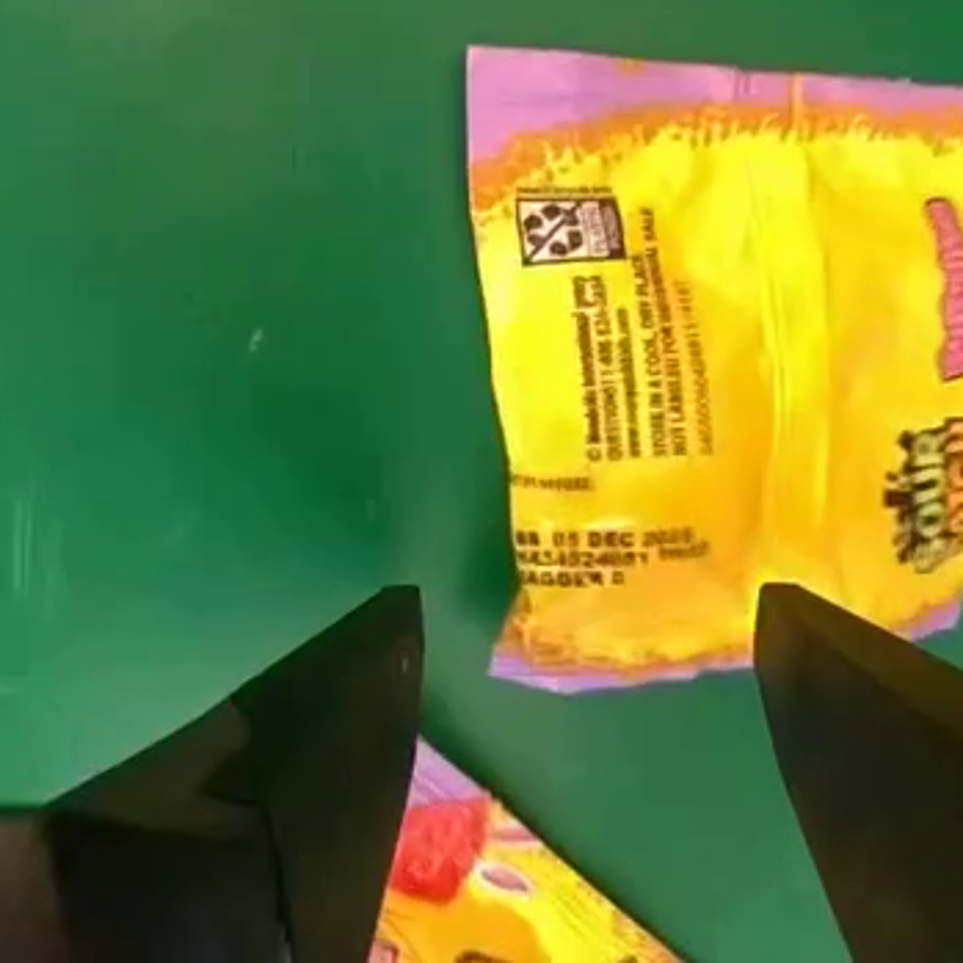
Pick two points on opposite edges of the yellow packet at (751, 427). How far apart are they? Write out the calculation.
True size: about 7.6 cm
Edge pixels: (751, 73), (751, 638)
Size in the image = 638 - 73 = 565 px
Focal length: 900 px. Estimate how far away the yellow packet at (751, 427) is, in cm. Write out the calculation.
Depth = focal length * true size / size in the image = 900 * 7.6 / 565 = 12.1 cm
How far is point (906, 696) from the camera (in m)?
0.075
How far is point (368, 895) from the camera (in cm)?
8.2
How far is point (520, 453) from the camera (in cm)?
11.4
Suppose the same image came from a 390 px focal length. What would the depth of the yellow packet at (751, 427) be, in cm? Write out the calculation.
Depth = focal length * true size / size in the image = 390 * 7.6 / 565 = 5.2 cm
